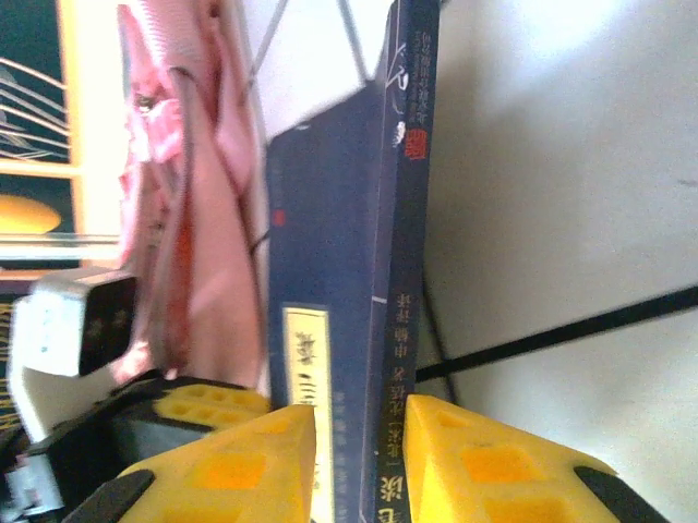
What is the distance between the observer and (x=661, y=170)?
0.257 feet

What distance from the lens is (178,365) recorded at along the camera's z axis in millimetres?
246

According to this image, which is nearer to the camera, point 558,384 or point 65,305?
point 558,384

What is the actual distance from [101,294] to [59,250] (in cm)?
83.9

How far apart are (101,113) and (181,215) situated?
440mm

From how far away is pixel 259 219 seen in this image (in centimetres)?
26.2

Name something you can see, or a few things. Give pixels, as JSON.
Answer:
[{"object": "small dark navy rectangular book", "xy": [326, 274]}]

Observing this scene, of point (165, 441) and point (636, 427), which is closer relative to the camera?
point (636, 427)

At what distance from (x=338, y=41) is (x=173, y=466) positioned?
0.169 metres

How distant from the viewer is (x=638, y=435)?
0.083 metres

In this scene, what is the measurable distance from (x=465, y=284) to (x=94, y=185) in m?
0.770

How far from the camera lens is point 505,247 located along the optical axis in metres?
0.109

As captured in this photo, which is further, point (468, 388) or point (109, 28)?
point (109, 28)

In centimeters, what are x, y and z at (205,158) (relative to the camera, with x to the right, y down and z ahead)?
(-8.4, -6.3, 25.3)

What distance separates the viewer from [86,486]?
0.569 ft

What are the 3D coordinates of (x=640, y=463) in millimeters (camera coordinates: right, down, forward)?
(56, 38, 82)

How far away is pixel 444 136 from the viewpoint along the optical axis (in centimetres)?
12.6

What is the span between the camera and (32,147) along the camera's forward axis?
2.006 feet
